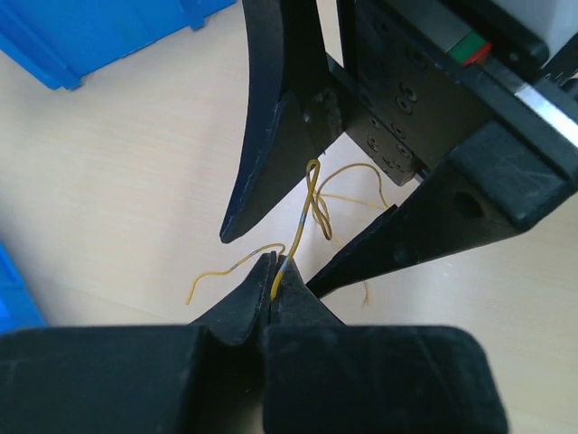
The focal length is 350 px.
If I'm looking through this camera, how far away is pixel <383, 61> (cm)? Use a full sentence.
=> Pixel <383, 61> sits 9 centimeters from the camera.
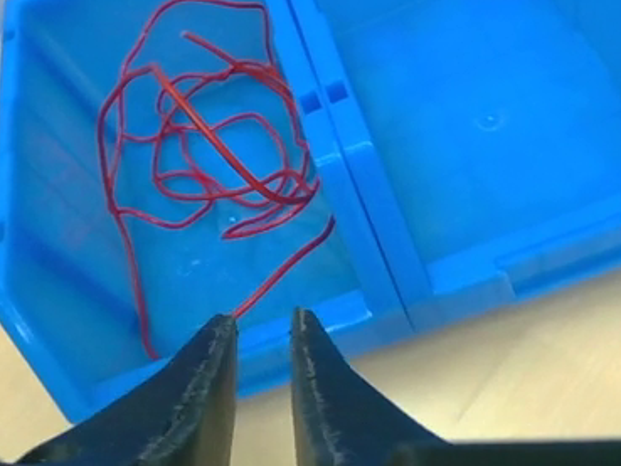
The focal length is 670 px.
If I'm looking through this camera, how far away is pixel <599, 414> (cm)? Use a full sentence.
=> Pixel <599, 414> sits 27 centimeters from the camera.
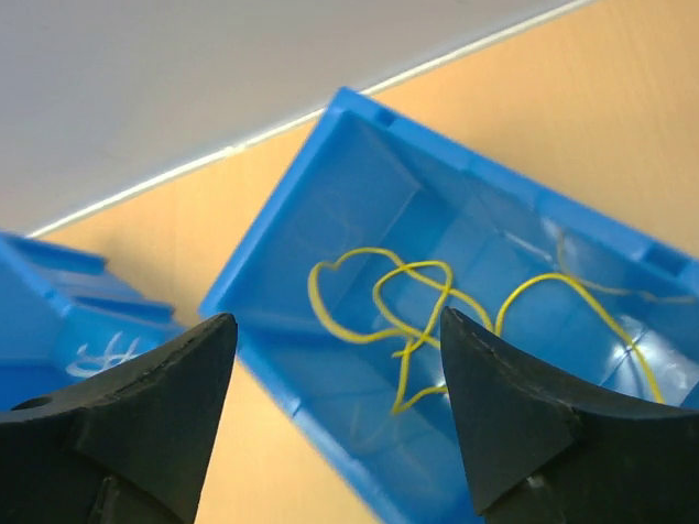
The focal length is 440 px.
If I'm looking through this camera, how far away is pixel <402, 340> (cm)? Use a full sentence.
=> Pixel <402, 340> sits 30 centimeters from the camera.
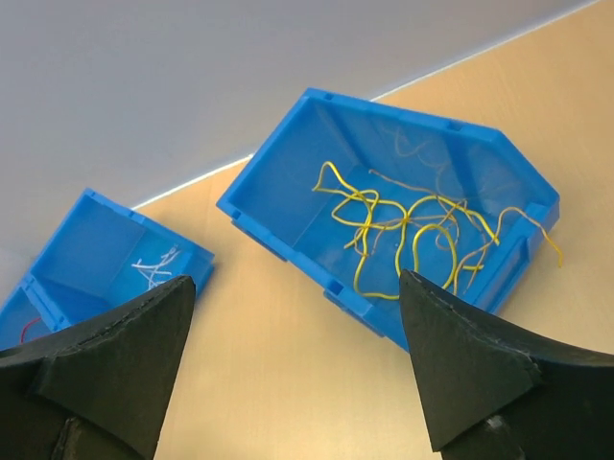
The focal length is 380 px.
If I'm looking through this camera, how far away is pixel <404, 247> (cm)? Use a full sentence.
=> Pixel <404, 247> sits 37 centimeters from the camera.
